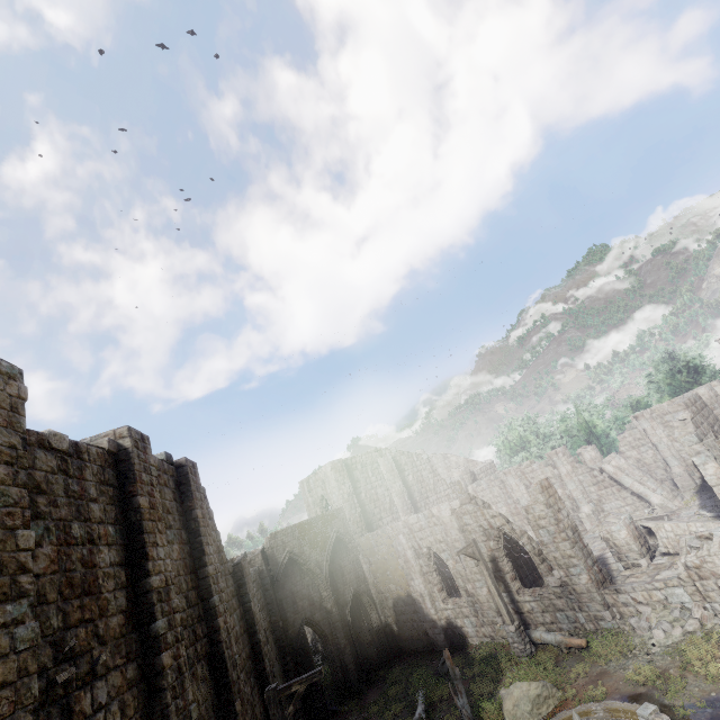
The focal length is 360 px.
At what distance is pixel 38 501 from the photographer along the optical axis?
6.75 metres

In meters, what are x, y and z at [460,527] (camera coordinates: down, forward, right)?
(9.03, 19.47, 5.45)

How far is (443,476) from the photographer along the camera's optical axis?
4438 centimetres

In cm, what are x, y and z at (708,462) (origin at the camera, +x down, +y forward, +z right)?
(487, 1703, 1647)

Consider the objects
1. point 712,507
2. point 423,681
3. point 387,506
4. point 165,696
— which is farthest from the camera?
point 387,506

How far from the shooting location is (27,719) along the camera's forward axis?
15.8ft

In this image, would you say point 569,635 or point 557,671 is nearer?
point 557,671

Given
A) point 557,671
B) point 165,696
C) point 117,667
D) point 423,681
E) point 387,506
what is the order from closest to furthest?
point 117,667 → point 165,696 → point 557,671 → point 423,681 → point 387,506

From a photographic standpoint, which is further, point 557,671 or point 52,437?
point 557,671

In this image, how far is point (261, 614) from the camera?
1873cm

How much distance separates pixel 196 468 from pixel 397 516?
19.8 metres

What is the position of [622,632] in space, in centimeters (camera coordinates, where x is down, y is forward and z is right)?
(1019, 1345, 981)

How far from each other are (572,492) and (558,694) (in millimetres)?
19106

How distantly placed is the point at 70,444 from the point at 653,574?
22.8 meters

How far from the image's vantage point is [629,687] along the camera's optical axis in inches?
420

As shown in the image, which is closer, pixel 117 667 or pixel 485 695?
pixel 117 667

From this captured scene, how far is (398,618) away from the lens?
23.8 metres

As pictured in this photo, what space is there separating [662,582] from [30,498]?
19.0 m

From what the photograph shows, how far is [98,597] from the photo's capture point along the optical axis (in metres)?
7.41

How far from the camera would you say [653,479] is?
82.0ft

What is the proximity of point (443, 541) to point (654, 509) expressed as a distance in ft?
46.4

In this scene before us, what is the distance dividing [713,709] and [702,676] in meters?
1.31

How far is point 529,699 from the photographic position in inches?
452
